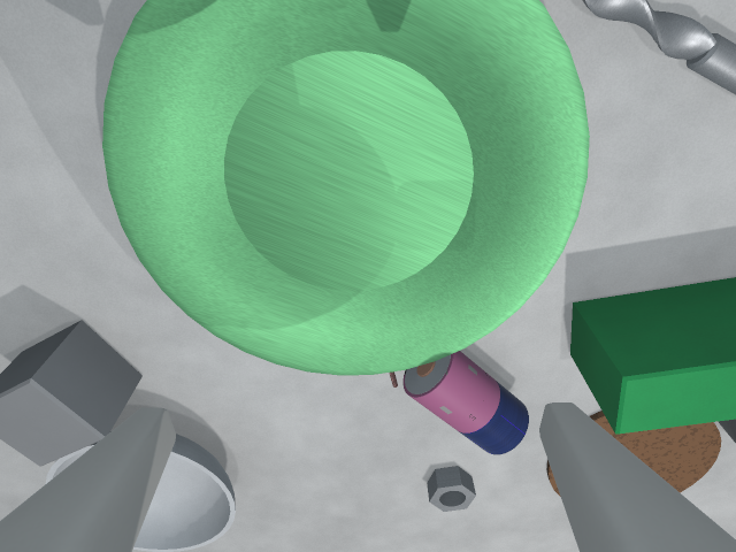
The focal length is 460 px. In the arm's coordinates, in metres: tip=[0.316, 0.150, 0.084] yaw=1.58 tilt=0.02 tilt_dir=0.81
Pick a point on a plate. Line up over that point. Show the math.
Plate: at (346, 170)
Spot straight below the gripper: (360, 208)
Offset right in the picture ≈ -0.006 m
Offset up in the picture ≈ 0.017 m
Picture right, in the arm's axes = (cos(yaw), sin(yaw)) = (cos(1.58), sin(1.58)) = (-0.009, 1.000)
Picture up, in the arm's axes = (-sin(yaw), cos(yaw)) = (-1.000, -0.009)
Move = offset right * picture right + offset up * picture up = -0.006 * (-0.009, 1.000) + 0.017 * (-1.000, -0.009) = (-0.017, -0.006) m
Goal = tip + move = (0.316, 0.150) + (-0.017, -0.006) = (0.299, 0.144) m
Length of the move = sqrt((-0.017)^2 + (-0.006)^2) = 0.018 m
Already lined up (within 0.02 m)? 0.018 < 0.02, so yes
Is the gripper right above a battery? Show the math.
Battery: at (469, 401)
Spot straight below the gripper: (360, 208)
Offset right in the picture ≈ 0.048 m
Offset up in the picture ≈ -0.088 m
Picture right, in the arm's axes = (cos(yaw), sin(yaw)) = (cos(1.58), sin(1.58)) = (-0.009, 1.000)
Picture up, in the arm's axes = (-sin(yaw), cos(yaw)) = (-1.000, -0.009)
Move = offset right * picture right + offset up * picture up = 0.048 * (-0.009, 1.000) + (-0.088) * (-1.000, -0.009) = (0.088, 0.049) m
Goal = tip + move = (0.316, 0.150) + (0.088, 0.049) = (0.404, 0.199) m
Length of the move = sqrt(0.088^2 + 0.049^2) = 0.101 m
Lined up (within 0.02 m)? 0.101 >= 0.02, so no
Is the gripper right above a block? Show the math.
Block: at (659, 354)
Spot straight below the gripper: (360, 208)
Offset right in the picture ≈ 0.120 m
Offset up in the picture ≈ -0.050 m
Picture right, in the arm's axes = (cos(yaw), sin(yaw)) = (cos(1.58), sin(1.58)) = (-0.009, 1.000)
Picture up, in the arm's axes = (-sin(yaw), cos(yaw)) = (-1.000, -0.009)
Move = offset right * picture right + offset up * picture up = 0.120 * (-0.009, 1.000) + (-0.050) * (-1.000, -0.009) = (0.049, 0.120) m
Goal = tip + move = (0.316, 0.150) + (0.049, 0.120) = (0.365, 0.270) m
Length of the move = sqrt(0.049^2 + 0.120^2) = 0.130 m
Lined up (within 0.02 m)? 0.130 >= 0.02, so no
